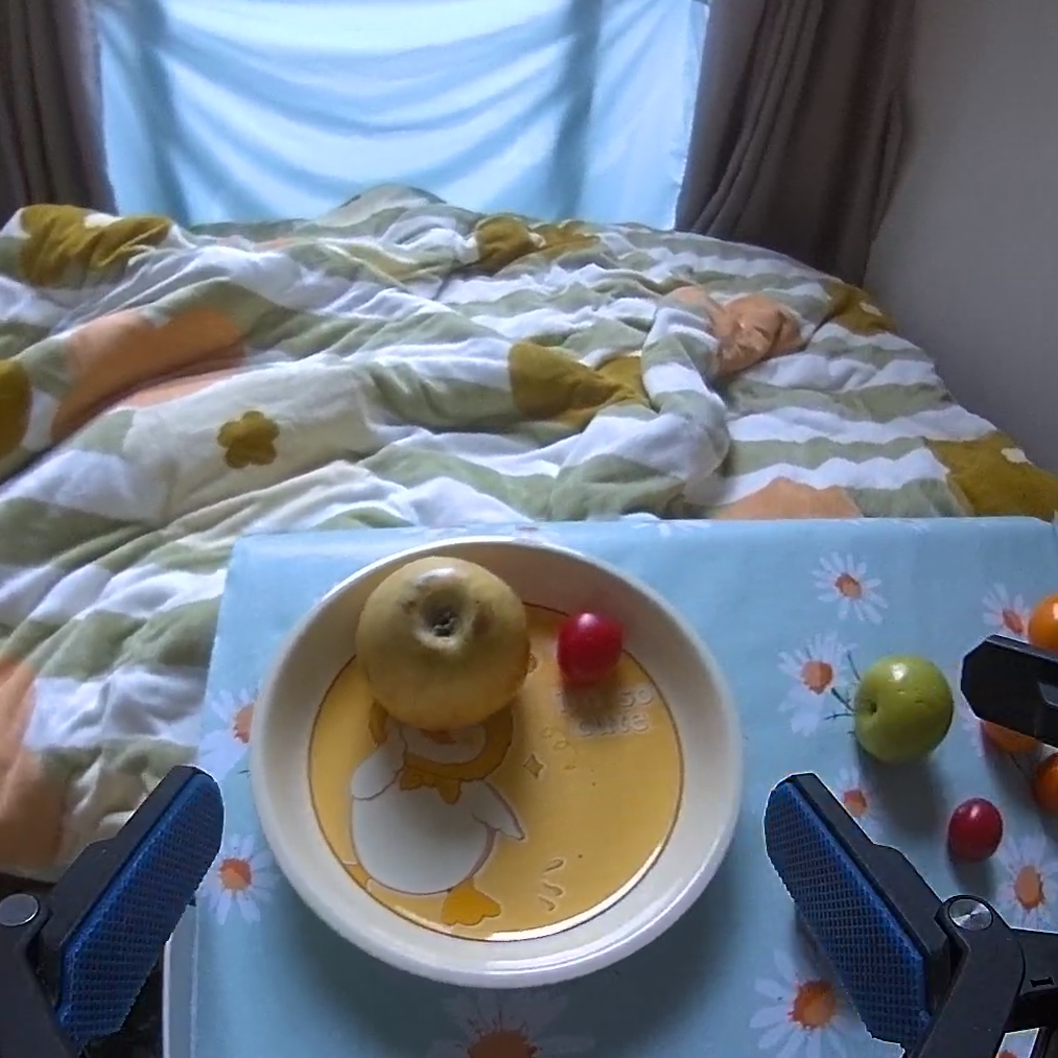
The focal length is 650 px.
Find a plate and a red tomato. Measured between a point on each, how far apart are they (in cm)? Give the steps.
Plate: at (533, 844), depth ≈ 24.8 cm
Red tomato: at (591, 641), depth ≈ 28.2 cm
Offset in the image plane ≈ 8.5 cm
Depth offset = 28.2 − 24.8 = 3.4 cm
Distance = √(offset in the image plane² + depth offset²) = √(8.5² + 3.4²) = 9.2 cm
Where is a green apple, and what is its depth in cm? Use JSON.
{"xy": [904, 702], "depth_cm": 25.1}
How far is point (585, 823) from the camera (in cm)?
25.4
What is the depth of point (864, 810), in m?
0.26
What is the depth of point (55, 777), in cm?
43.3
